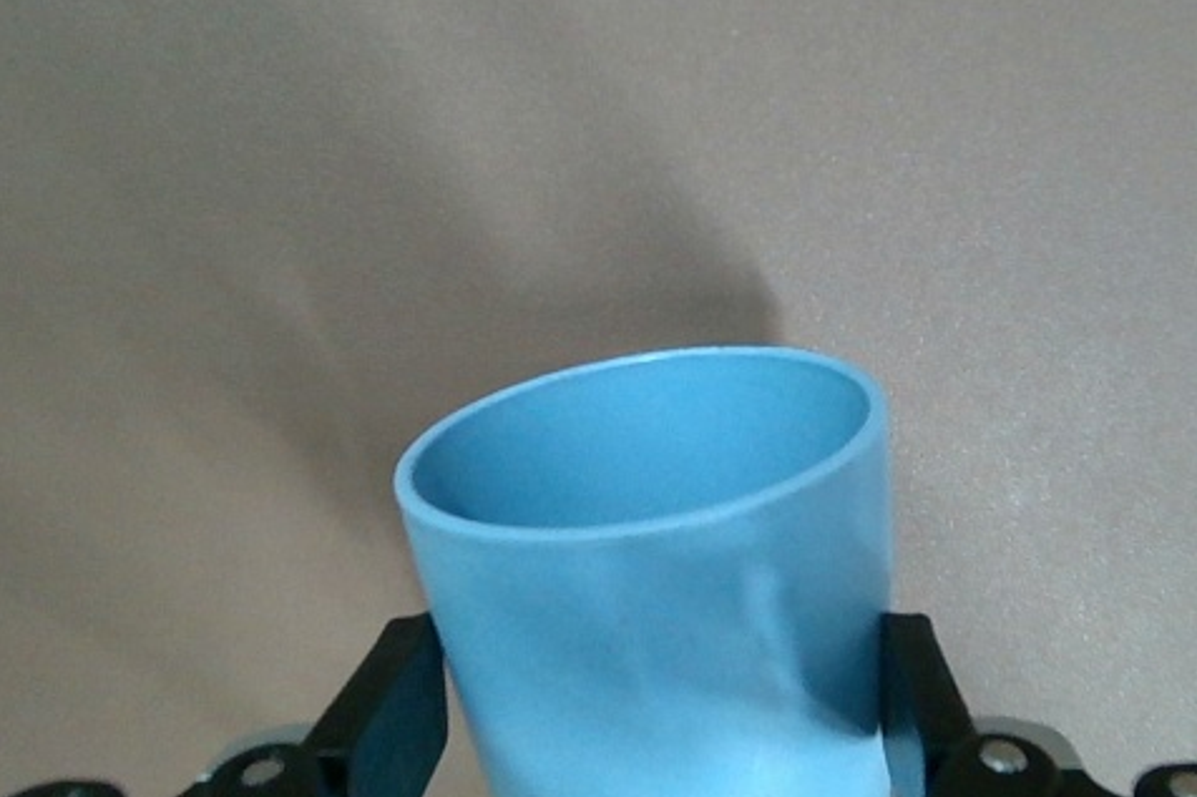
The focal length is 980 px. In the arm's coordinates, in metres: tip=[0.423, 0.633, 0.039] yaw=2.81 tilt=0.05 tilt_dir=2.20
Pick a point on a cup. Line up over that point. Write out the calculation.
Cup: pixel (650, 536)
Going straight down, the gripper lands at: (661, 649)
Error right in the picture ≈ 0.000 m
Error up in the picture ≈ 0.034 m
Picture right, in the arm's axes = (cos(yaw), sin(yaw)) = (cos(2.81), sin(2.81)) = (-0.946, 0.326)
Picture up, in the arm's axes = (-sin(yaw), cos(yaw)) = (-0.326, -0.946)
Move = error right × picture right + error up × picture up = 0.000 × (-0.946, 0.326) + 0.034 × (-0.326, -0.946) = (-0.011, -0.032) m
Target = tip + move = (0.423, 0.633) + (-0.011, -0.032) = (0.412, 0.601) m
Distance to move = √((-0.011)² + (-0.032)²) = 0.034 m
Lined up before the move (within 0.02 m)? 0.034 ≥ 0.02, so no
